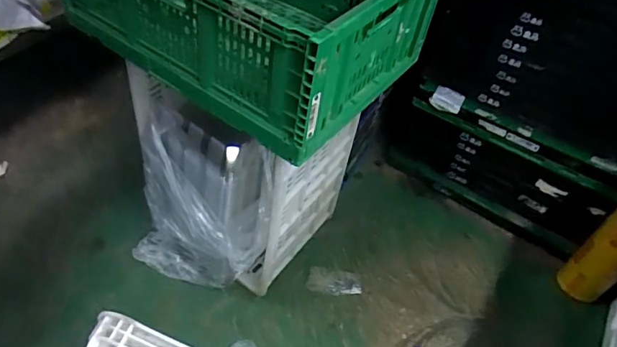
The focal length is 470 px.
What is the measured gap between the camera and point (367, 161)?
5.097ft

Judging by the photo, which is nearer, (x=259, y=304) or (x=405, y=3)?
(x=405, y=3)

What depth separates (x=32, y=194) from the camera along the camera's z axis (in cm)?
135.8

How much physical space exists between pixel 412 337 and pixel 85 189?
100.7 centimetres

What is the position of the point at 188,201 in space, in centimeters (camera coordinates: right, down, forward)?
(-26.5, 6.1, 101.8)

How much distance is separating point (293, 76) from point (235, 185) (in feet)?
1.505

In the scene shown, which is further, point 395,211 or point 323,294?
point 395,211

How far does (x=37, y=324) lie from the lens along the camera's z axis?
3.458 ft

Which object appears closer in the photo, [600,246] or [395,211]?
[600,246]

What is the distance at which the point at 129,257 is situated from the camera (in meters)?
1.211

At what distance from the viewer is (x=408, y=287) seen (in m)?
1.342

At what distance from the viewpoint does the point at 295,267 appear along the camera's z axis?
50.55 inches

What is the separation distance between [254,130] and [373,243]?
2.677 ft

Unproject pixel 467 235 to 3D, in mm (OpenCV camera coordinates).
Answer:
(452, 174, 1446)

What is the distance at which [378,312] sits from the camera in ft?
4.138

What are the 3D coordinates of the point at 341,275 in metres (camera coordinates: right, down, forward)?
(0.084, 0.269, 1.302)

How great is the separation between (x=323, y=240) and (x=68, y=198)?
30.11 inches

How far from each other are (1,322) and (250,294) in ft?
1.967

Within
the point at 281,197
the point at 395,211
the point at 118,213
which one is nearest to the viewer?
the point at 281,197

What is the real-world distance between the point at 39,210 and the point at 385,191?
104.8 centimetres

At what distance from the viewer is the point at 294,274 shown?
1275mm

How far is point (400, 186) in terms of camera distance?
59.96 inches

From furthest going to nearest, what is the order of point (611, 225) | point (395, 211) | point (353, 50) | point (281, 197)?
point (395, 211) > point (611, 225) > point (281, 197) > point (353, 50)
